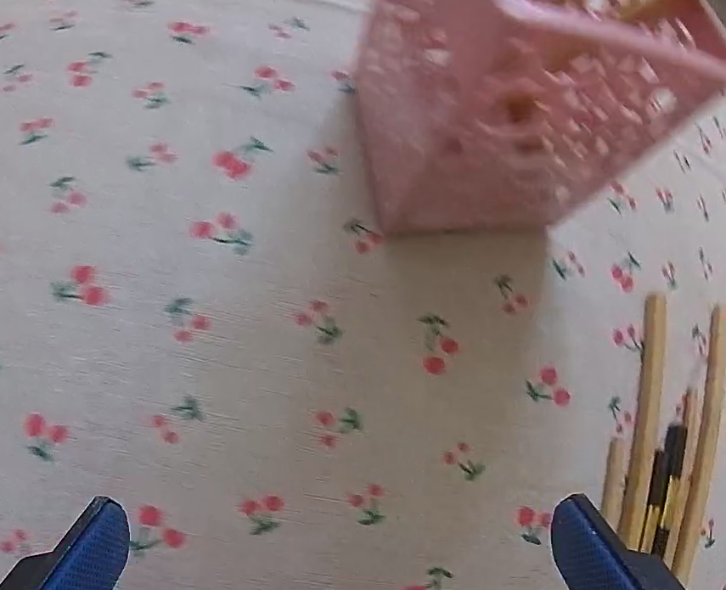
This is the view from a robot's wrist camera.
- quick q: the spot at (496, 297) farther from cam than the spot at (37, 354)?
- Yes
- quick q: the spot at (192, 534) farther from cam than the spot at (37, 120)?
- No
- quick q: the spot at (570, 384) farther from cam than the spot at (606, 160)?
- Yes
